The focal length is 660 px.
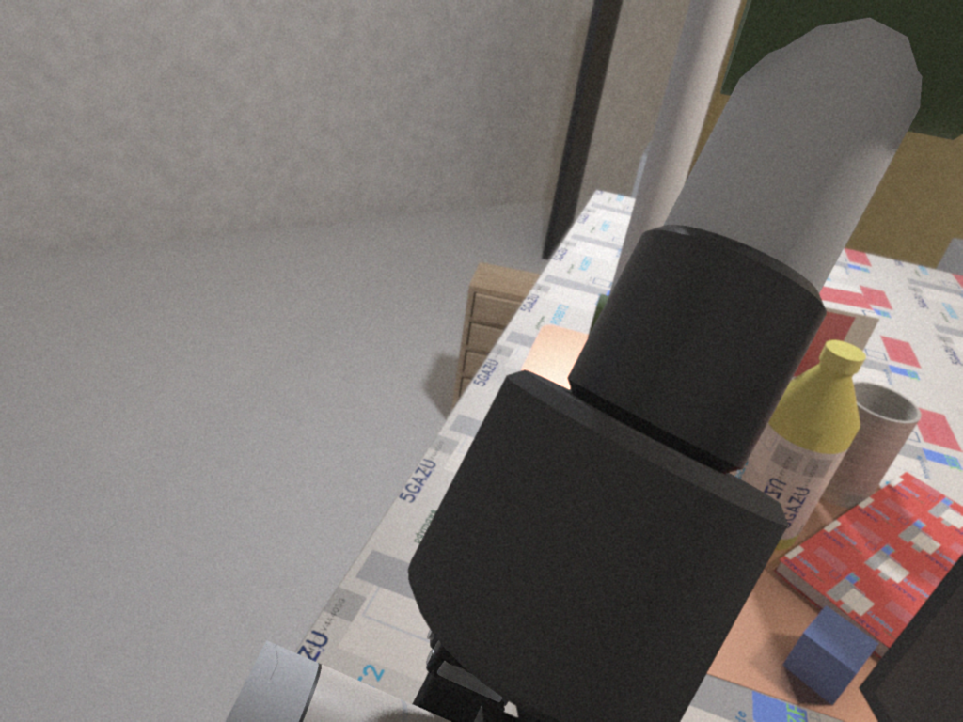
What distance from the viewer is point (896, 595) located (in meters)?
0.55

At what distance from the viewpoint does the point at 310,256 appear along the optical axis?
2.91 m

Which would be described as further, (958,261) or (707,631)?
(958,261)

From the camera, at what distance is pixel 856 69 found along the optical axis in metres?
0.14

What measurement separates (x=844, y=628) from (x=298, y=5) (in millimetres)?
2903

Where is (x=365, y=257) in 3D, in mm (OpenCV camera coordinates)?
(-525, -470, 2982)

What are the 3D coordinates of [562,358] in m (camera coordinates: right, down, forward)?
(0.101, -0.003, 0.822)

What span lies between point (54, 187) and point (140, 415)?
1.21 meters

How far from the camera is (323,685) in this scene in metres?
0.16

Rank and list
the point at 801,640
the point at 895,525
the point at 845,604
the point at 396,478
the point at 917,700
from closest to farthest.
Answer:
1. the point at 917,700
2. the point at 801,640
3. the point at 845,604
4. the point at 895,525
5. the point at 396,478

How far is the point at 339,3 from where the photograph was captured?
2.75m

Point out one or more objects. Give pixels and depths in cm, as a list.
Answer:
- bottle (807,436): 52.8 cm

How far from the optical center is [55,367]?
2016 mm

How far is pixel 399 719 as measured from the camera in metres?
0.17

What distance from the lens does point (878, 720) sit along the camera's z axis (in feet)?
1.20

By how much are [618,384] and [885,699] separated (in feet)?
1.12

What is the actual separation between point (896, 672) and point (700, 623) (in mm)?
309

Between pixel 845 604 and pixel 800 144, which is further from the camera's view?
pixel 845 604
